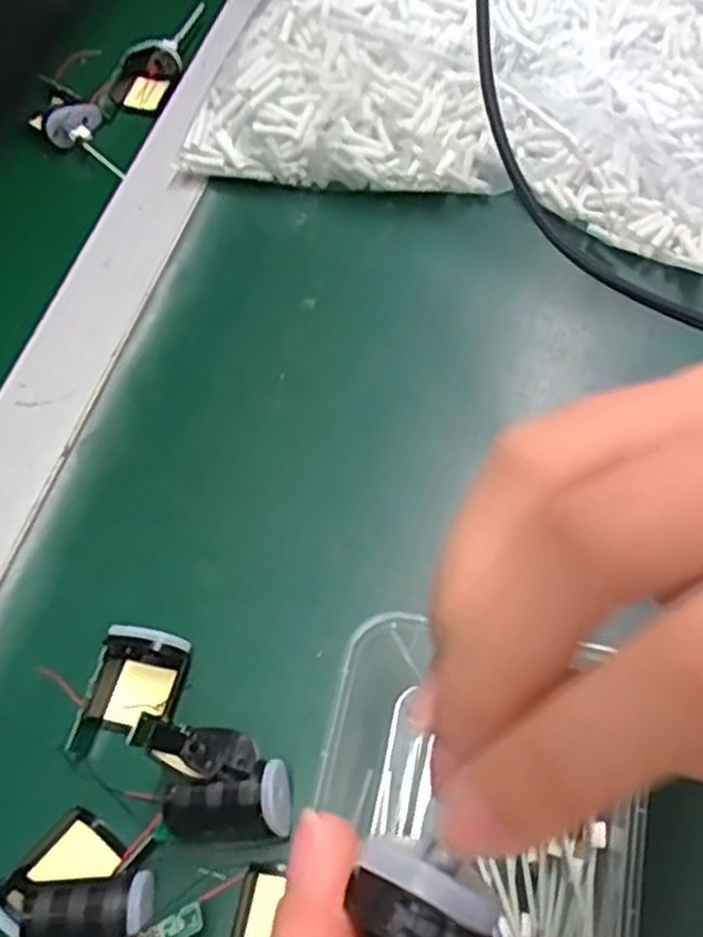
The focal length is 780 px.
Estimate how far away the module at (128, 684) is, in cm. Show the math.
Endpoints: (127, 625), (78, 759)
Physical size ≈ 5.9 cm
Size in pixels = √((127 - 78)² + (759 - 625)²) = 143 px
Depth = focal length · physical size / size in pixels = 780 · 5.9 / 143 = 32.2 cm
